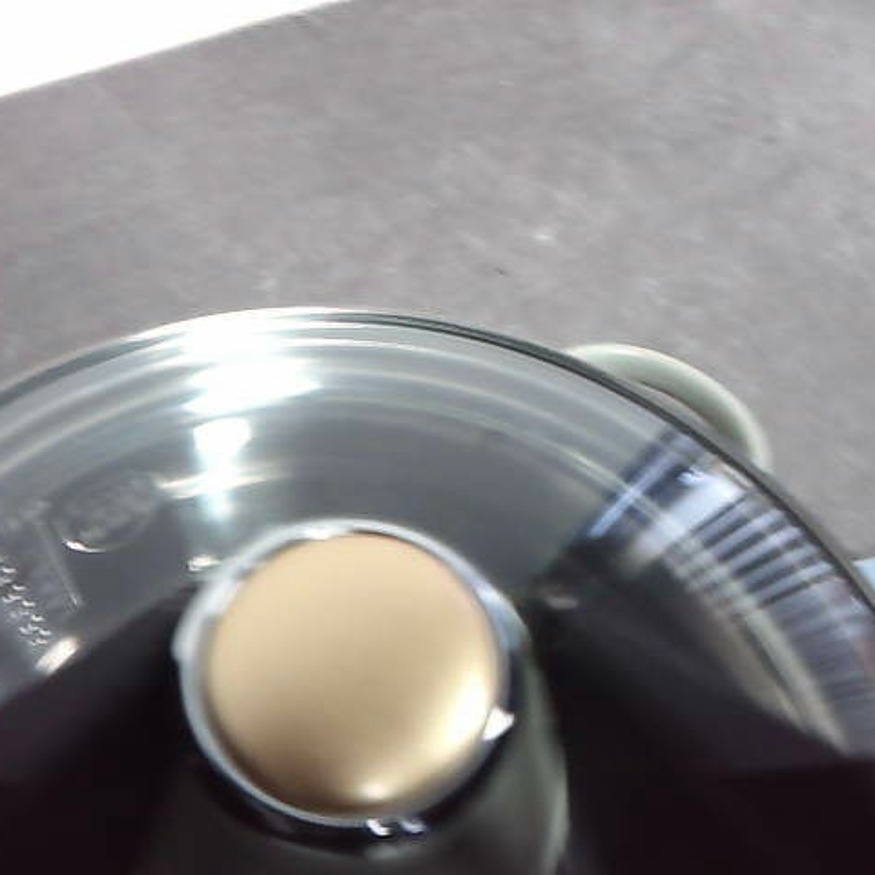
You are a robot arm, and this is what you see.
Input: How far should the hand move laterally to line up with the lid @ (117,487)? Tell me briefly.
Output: Around 6.4 cm left.
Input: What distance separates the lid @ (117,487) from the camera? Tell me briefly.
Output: It's roughly 21.3 cm from the lens.
